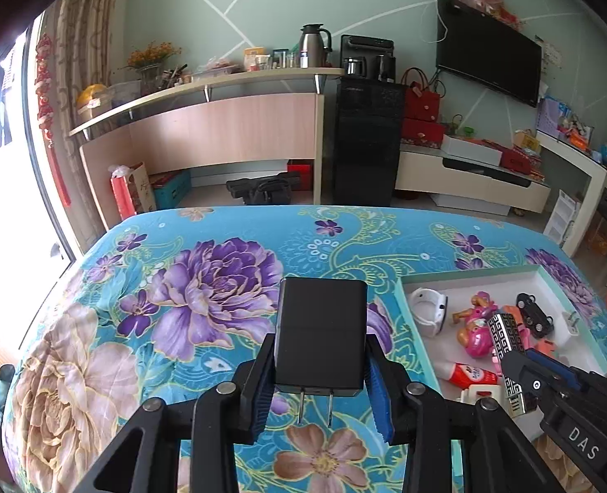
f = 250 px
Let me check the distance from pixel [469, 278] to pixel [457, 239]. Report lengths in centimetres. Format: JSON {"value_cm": 11.5}
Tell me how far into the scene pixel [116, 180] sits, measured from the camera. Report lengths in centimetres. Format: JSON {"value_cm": 104.7}
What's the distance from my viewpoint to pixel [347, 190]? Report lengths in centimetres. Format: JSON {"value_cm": 132.3}
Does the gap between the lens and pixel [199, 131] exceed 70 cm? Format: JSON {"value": true}
